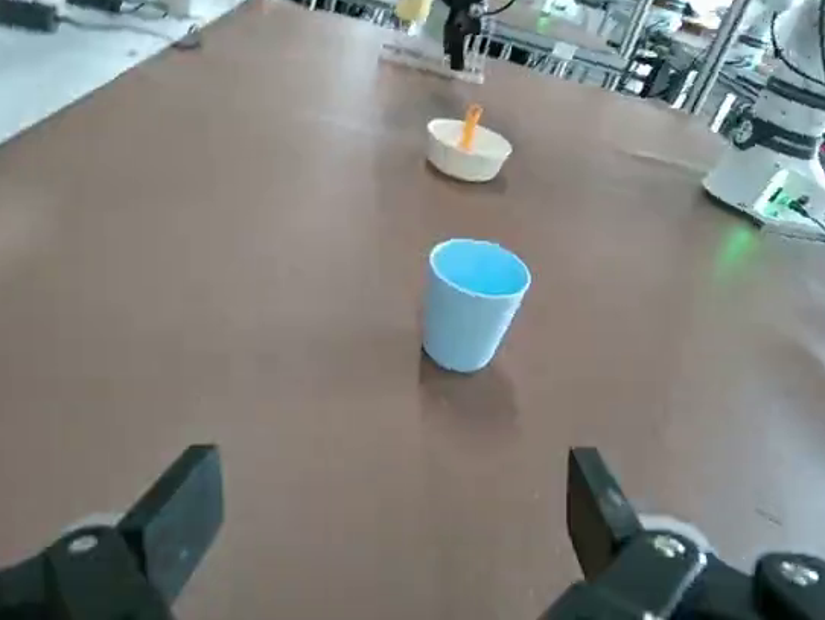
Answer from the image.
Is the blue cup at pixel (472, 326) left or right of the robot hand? Right, judging by the image.
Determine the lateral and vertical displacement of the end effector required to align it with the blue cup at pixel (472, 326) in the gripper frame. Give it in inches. Shift 1.4 inches right and 1.3 inches down.
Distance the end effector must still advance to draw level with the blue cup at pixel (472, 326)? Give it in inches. Around 11.0 inches to go.
